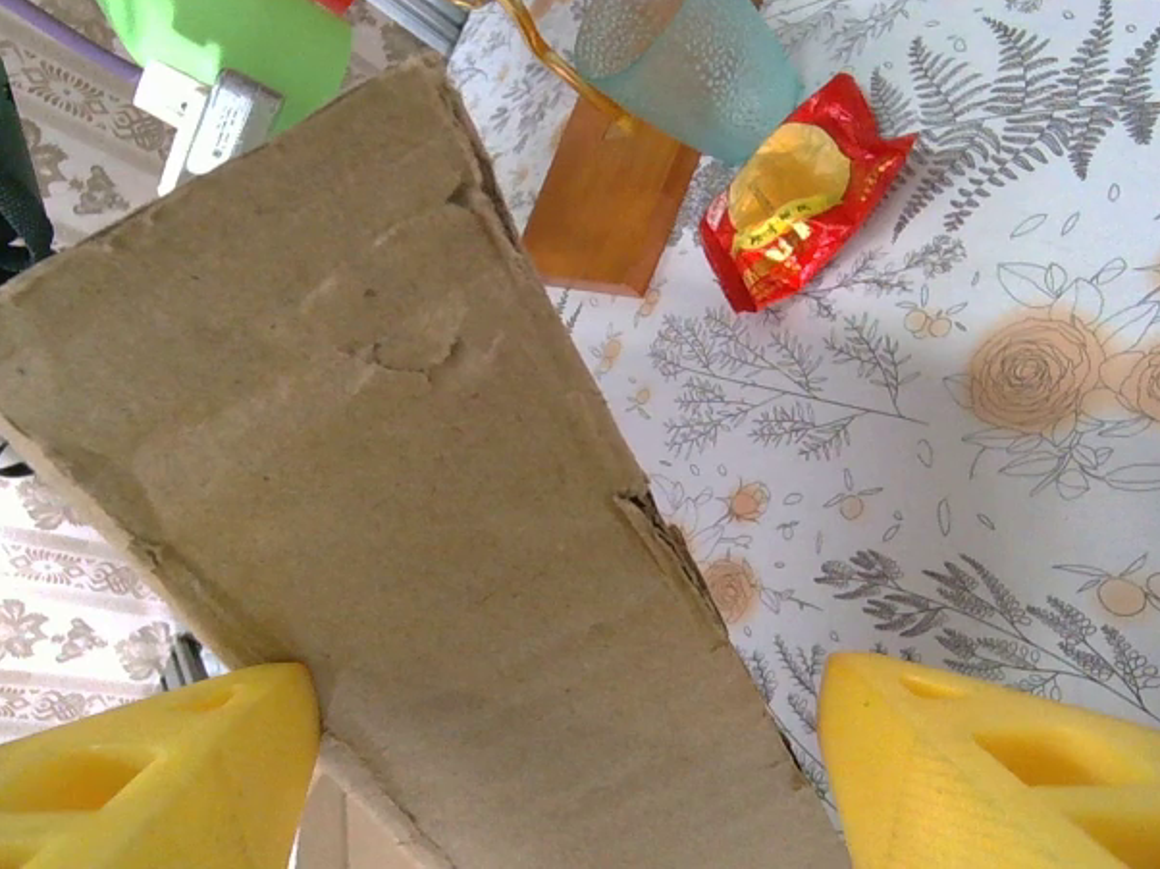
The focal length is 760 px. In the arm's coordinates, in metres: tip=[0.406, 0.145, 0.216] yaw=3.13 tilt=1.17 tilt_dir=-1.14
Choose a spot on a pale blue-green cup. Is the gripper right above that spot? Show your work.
Pale blue-green cup: pixel (688, 52)
Where the gripper would land: (624, 702)
Offset right in the image: about -0.028 m (measured parallel to the ground, though from here the point appears right of the landing spot)
Offset up in the image: about 0.276 m
Image right, in the arm's axes = (cos(yaw), sin(yaw)) = (cos(3.13), sin(3.13)) = (-1.000, 0.012)
Image up, in the arm's axes = (-sin(yaw), cos(yaw)) = (-0.012, -1.000)
Move = offset right * image right + offset up * image up = -0.028 * (-1.000, 0.012) + 0.276 * (-0.012, -1.000) = (0.025, -0.276) m
New position = tip + move = (0.406, 0.145) + (0.025, -0.276) = (0.431, -0.131) m
Distance to move = sqrt(0.025^2 + (-0.276)^2) = 0.277 m
Lined up (within 0.02 m)? 0.277 >= 0.02, so no
